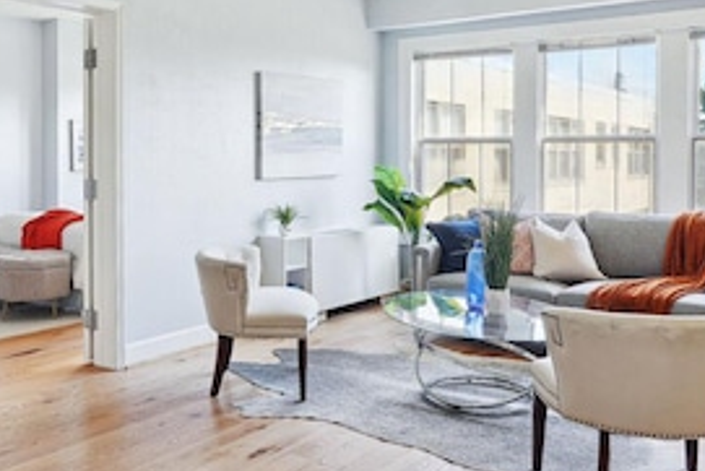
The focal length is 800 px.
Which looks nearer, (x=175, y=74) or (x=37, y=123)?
(x=175, y=74)

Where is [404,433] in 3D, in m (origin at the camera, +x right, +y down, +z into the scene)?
(0.22, 0.87, 3.71)

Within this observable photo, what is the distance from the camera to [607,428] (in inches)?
109

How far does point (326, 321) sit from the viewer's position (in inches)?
237

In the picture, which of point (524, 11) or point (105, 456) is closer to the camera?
point (105, 456)

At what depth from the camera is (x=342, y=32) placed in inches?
256

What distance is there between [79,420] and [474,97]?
4306 millimetres

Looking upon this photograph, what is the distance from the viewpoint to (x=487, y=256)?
426cm

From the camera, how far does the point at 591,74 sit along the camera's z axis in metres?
6.21

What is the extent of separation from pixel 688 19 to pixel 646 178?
3.77 feet

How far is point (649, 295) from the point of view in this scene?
15.8ft

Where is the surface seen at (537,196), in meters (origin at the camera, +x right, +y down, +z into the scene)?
(1.44, -0.33, 6.47)

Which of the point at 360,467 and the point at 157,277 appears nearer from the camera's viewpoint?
the point at 360,467

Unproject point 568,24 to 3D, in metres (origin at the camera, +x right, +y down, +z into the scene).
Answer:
(1.64, -1.63, 6.19)

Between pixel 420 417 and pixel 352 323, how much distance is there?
6.83 feet

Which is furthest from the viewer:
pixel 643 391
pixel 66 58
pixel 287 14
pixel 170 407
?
pixel 66 58

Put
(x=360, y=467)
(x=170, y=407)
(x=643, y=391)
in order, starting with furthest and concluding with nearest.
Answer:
(x=170, y=407), (x=360, y=467), (x=643, y=391)

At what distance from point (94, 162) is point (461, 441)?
2598mm

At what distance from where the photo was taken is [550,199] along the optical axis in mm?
6437

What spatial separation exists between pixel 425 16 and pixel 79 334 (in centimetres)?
368

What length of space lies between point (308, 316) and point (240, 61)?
7.14ft

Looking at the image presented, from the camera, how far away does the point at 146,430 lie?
367 centimetres

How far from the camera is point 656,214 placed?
18.9ft
